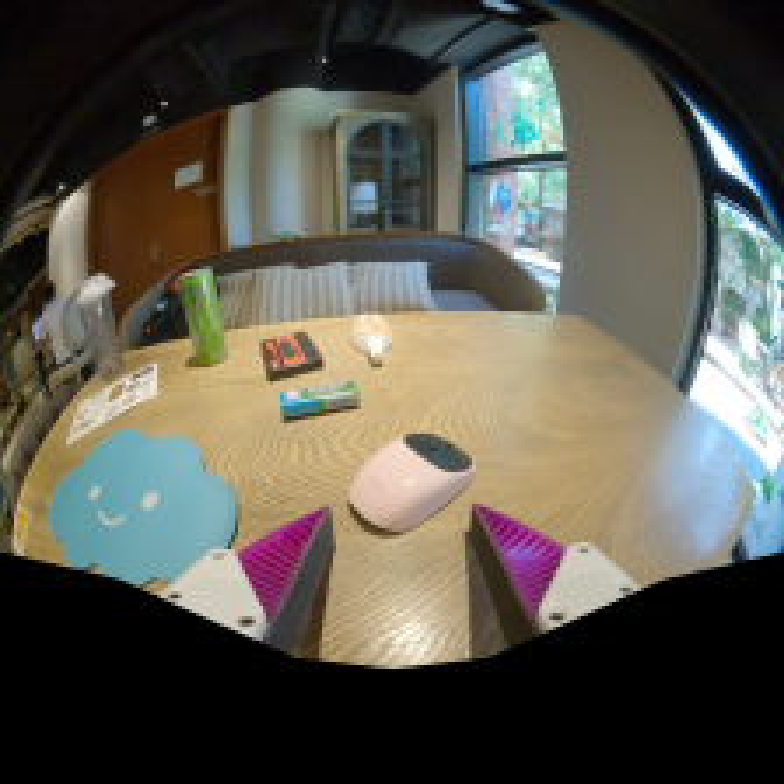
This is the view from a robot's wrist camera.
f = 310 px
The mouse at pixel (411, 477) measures 5.9 cm across.
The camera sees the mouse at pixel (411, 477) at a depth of 20.8 cm.
